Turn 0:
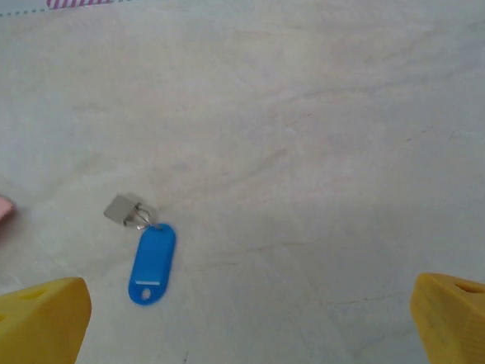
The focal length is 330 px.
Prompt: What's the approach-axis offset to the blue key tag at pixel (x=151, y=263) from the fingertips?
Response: approximately 77 mm

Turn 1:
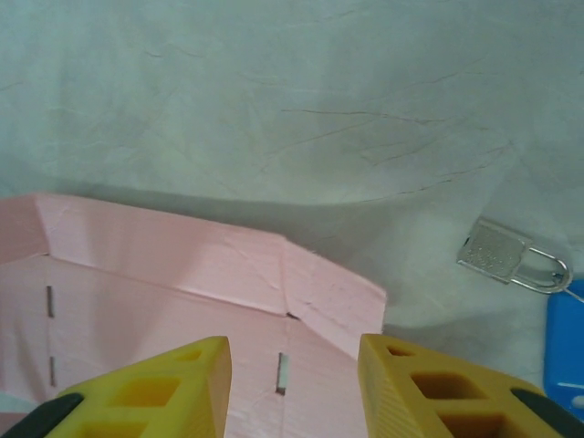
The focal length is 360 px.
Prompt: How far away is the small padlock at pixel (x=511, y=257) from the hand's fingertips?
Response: approximately 85 mm

